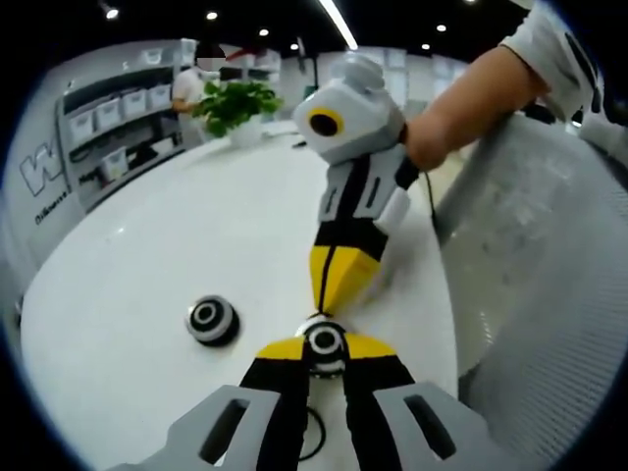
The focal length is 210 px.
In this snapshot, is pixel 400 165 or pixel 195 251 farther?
pixel 195 251

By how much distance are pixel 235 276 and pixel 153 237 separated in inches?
8.04

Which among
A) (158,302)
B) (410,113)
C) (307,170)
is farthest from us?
(410,113)

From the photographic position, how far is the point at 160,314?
0.152 meters

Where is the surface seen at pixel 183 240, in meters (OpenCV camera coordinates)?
(-0.192, -0.001, 0.249)

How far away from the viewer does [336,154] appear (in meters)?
0.163

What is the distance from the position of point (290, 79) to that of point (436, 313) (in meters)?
5.550

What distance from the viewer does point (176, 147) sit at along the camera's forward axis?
6.094 ft

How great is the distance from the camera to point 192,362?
120 mm

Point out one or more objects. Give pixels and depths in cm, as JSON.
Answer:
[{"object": "small metal wheel", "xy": [326, 340], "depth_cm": 12.8}]

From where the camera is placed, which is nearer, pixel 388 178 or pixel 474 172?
pixel 388 178

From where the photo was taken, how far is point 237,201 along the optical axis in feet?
1.081

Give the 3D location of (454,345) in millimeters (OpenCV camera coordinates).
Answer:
(103, 80, 122)

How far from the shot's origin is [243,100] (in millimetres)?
598

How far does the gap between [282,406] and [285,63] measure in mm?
5788

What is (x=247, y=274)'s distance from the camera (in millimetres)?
197

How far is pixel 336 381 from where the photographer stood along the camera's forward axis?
0.115 m

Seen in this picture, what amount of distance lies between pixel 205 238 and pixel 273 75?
483.4cm
